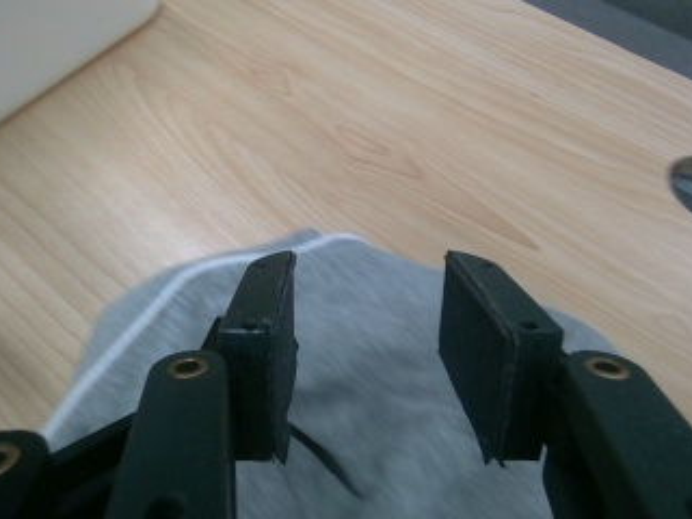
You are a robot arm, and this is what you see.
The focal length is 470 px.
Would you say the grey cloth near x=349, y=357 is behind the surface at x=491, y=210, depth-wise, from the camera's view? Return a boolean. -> False
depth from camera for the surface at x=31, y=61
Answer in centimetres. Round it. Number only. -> 26
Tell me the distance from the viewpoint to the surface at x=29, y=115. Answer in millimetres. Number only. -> 269
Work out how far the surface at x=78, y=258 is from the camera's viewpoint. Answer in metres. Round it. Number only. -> 0.23
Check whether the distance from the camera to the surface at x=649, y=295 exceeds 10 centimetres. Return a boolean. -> True
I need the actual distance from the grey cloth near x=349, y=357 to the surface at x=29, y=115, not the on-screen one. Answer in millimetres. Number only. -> 235
